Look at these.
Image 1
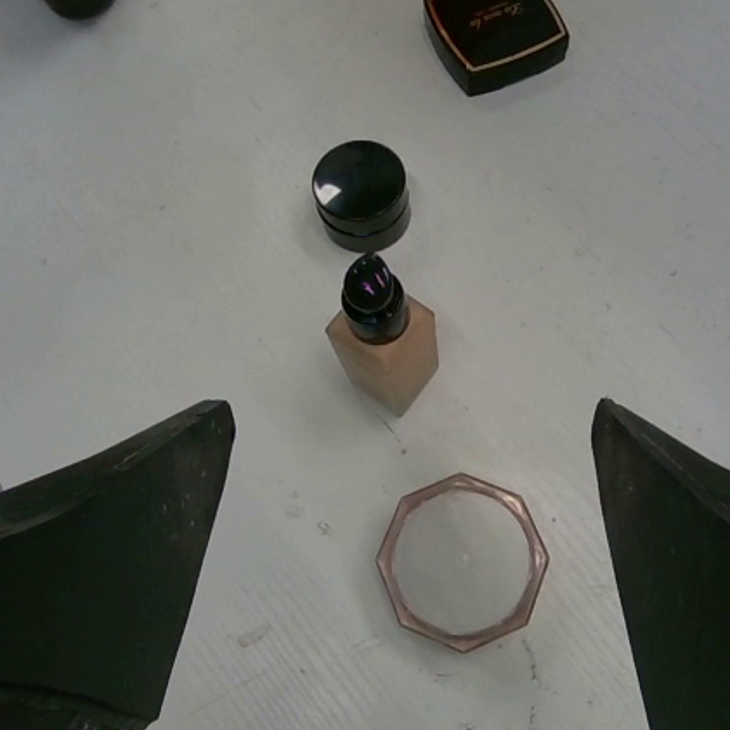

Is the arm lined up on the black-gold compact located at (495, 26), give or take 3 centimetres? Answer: No
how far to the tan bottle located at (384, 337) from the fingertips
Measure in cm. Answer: 10
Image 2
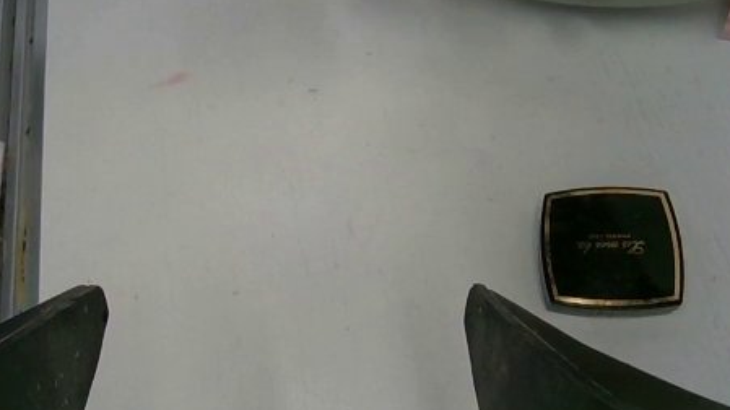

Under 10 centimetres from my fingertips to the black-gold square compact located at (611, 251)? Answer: No
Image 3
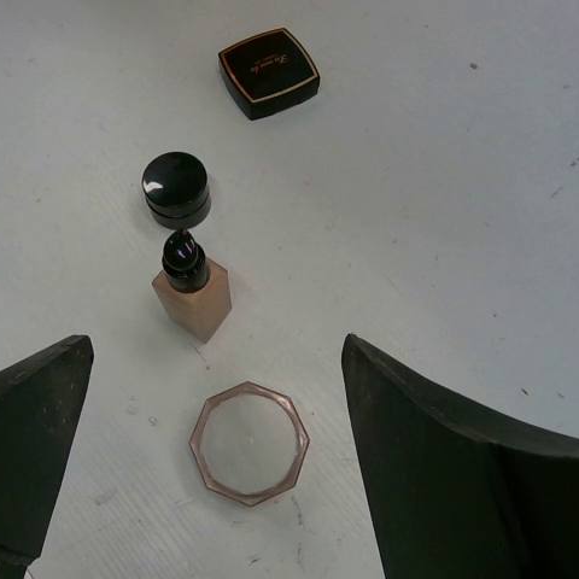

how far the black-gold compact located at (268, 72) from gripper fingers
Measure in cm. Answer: 29
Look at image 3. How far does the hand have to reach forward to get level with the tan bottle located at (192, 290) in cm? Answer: 8
